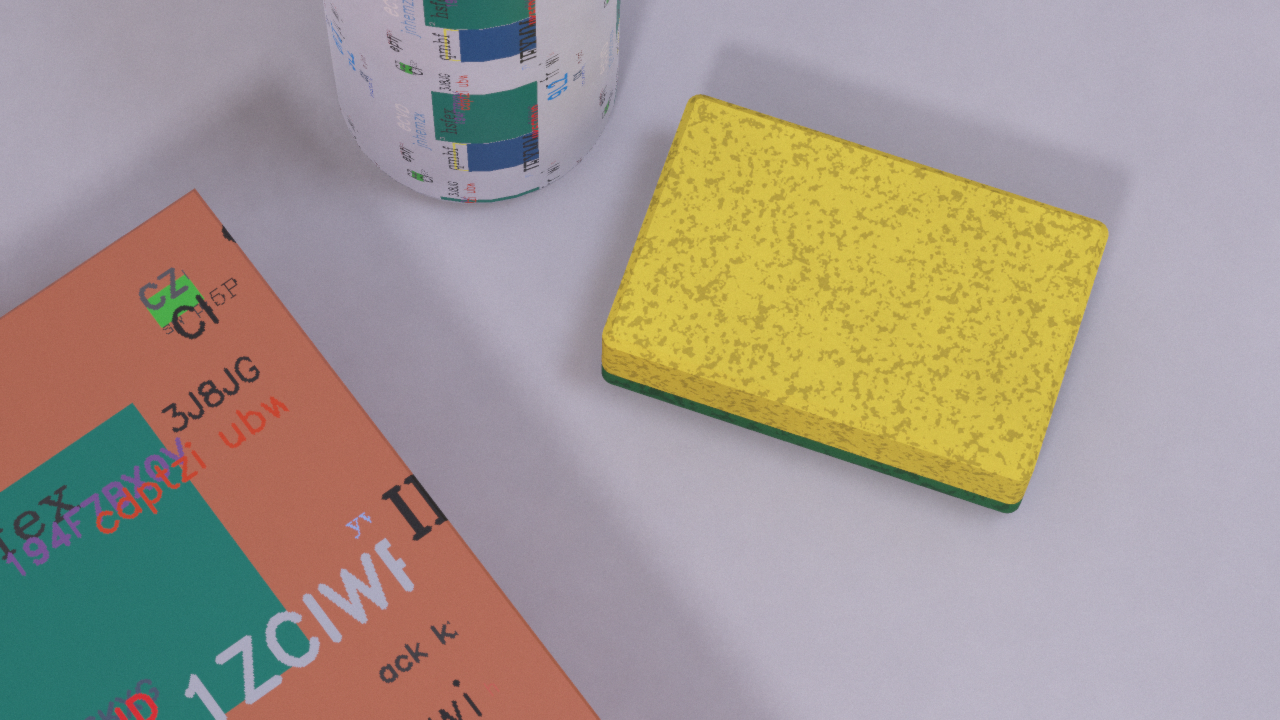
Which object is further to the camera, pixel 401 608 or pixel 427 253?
pixel 427 253

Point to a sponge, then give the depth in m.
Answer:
(852, 303), 0.785 m

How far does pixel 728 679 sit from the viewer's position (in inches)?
30.85

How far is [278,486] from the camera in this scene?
0.74 meters

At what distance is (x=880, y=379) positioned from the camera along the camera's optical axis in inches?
30.68

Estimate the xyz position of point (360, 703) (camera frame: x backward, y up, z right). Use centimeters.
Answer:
(-72.3, -7.0, -5.7)

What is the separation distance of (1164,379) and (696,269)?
0.370ft

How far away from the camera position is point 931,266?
2.588 ft

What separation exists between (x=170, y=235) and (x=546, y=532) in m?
0.11

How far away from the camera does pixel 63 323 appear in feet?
2.46

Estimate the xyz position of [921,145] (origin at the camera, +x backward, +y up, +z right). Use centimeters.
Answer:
(-82.8, 5.0, 6.6)

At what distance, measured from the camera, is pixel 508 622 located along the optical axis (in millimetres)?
730

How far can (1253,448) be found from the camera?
31.66 inches

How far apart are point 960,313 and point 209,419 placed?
0.554ft

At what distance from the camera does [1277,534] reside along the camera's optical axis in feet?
2.62

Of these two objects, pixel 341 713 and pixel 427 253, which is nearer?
pixel 341 713

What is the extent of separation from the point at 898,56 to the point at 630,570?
0.14 metres
